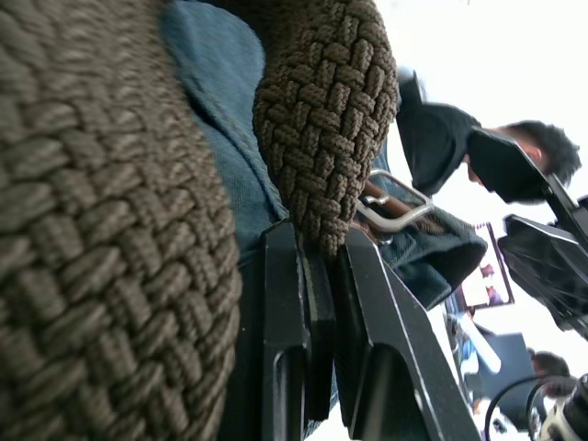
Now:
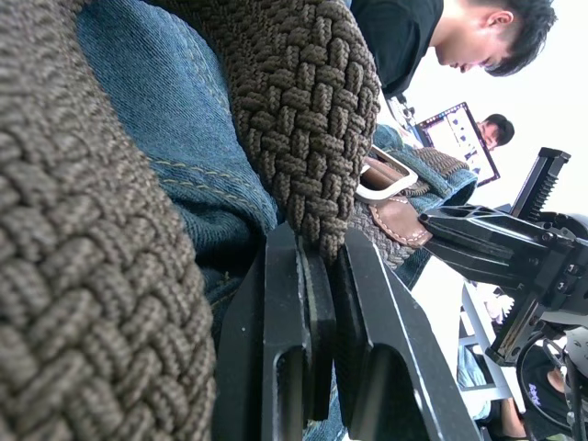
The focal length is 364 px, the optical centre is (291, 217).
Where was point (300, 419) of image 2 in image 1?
on the gripper
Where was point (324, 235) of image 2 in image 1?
moved
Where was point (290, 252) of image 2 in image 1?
on the gripper
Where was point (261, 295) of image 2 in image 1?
on the gripper
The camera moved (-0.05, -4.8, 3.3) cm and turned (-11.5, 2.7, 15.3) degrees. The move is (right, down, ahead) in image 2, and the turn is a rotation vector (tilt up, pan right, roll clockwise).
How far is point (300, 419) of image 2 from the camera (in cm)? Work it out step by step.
Match in image 1: it moves with the camera, so can't triangulate
Depth: about 5.9 cm
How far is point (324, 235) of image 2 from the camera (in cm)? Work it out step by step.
Match in image 1: it moved, so can't triangulate
Depth: about 7.0 cm
